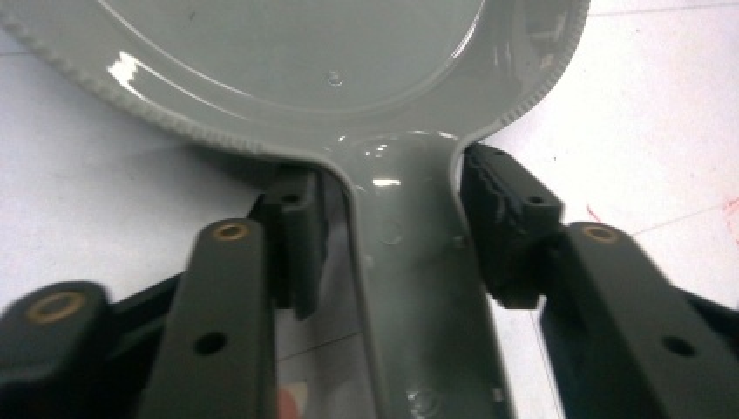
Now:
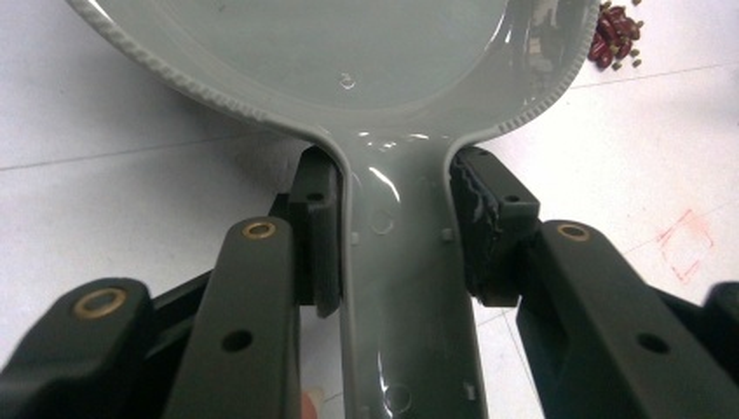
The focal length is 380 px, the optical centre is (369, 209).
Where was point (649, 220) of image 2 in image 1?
[717, 183]
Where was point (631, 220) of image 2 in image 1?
[695, 181]
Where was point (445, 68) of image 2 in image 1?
out of view
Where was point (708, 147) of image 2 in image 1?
out of view
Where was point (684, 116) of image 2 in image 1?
out of view
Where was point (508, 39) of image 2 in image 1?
out of view
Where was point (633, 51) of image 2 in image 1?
out of view
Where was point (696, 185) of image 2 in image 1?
out of view
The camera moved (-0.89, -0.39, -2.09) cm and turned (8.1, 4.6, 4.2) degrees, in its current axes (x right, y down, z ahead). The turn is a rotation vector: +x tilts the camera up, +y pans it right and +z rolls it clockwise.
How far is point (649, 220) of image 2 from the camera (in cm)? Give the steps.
Match in image 1: (717, 183)
Lens distortion: small
Without the rotation = (717, 183) rotated by (-8.1, -4.6, -4.2) degrees = (663, 214)
Parallax in x = 663 − 649 = 14 px
Pixels from centre = 663 − 369 = 294 px
Depth = (focal length × move right − pixels from centre × move ahead) / parallax = (380 × (-0.89) − 294 × (-2.09)) / 14 = (-338.2 − (-614.46)) / 14 = 276.26 / 14 = 19.7 cm
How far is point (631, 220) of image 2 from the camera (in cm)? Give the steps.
Match in image 1: (695, 181)
Lens distortion: small
Without the rotation = (695, 181) rotated by (-8.1, -4.6, -4.2) degrees = (643, 214)
Parallax in x = 643 − 631 = 12 px
Pixels from centre = 643 − 369 = 274 px
Depth = (focal length × move right − pixels from centre × move ahead) / parallax = (380 × (-0.89) − 274 × (-2.09)) / 12 = (-338.2 − (-572.66)) / 12 = 234.46 / 12 = 19.5 cm
